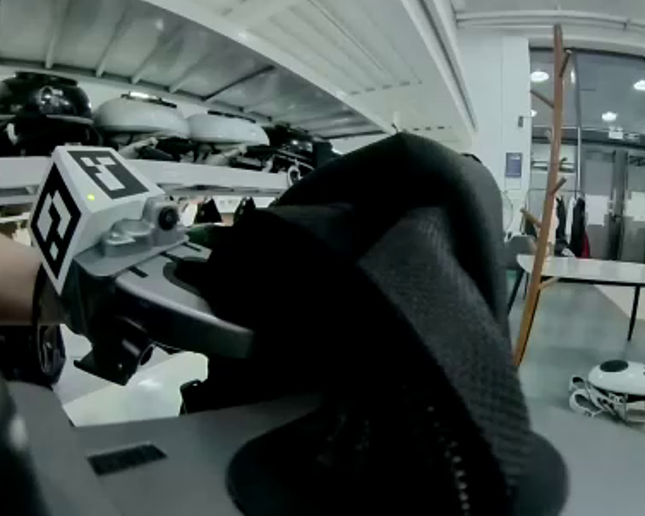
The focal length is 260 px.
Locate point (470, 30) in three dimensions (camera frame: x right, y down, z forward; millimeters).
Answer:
(2473, -4494, 3416)

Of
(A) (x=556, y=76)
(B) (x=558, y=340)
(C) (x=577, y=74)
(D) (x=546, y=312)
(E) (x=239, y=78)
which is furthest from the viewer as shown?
(C) (x=577, y=74)

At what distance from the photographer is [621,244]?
265.4cm

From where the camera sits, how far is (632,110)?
6.711 ft

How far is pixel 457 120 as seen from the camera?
328.1cm

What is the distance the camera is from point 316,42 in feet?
6.907

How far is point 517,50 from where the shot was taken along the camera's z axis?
300.3 cm

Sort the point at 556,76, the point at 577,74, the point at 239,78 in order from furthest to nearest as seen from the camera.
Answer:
the point at 577,74 > the point at 239,78 > the point at 556,76

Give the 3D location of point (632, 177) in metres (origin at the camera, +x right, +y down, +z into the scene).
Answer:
(5.327, -1.508, 2.332)

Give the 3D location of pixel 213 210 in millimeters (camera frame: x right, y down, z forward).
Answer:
(-581, -245, 1400)

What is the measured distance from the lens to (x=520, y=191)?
11.677 ft

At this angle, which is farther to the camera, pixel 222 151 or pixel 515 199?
pixel 515 199

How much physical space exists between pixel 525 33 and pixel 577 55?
113.6 centimetres

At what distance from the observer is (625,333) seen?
1356mm

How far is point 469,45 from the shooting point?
3512 mm

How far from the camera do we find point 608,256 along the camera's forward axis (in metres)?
2.866

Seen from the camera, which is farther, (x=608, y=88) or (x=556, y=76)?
(x=608, y=88)

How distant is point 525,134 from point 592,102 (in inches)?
63.68

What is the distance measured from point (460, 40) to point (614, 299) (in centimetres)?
539.2

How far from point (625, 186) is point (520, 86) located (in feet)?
9.046

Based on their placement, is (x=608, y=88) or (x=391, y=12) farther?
(x=608, y=88)

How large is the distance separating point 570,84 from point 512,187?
2446 millimetres

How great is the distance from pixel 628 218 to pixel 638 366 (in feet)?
13.988
